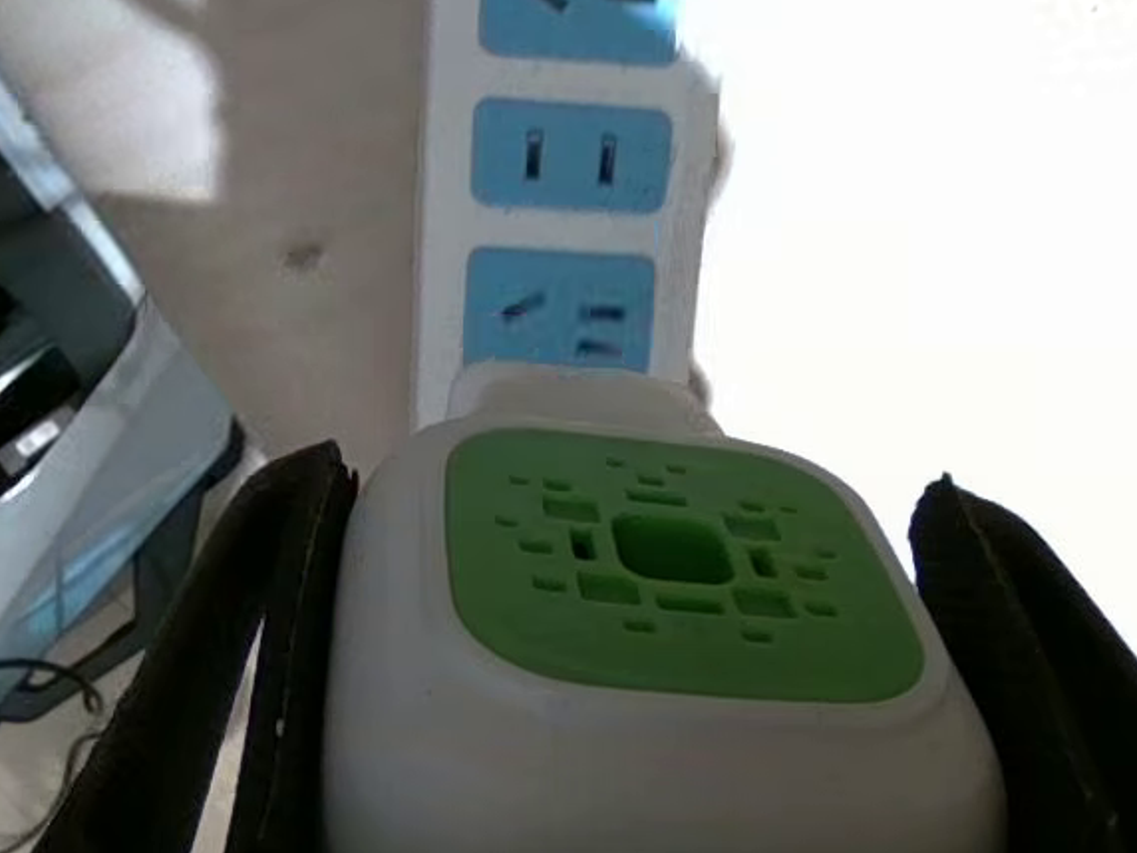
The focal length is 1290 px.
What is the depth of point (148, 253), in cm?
25.9
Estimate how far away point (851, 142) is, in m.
0.26
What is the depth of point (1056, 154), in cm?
26.5
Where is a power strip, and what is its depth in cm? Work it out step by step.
Pixel: (575, 104)
Edges: (426, 126), (718, 139)
Size in pixels = sqrt((718 - 426)^2 + (139 - 126)^2) = 292 px
Actual size ≈ 5.8 cm
Depth = focal length * actual size / size in pixels = 1290 * 5.8 / 292 = 25.6 cm
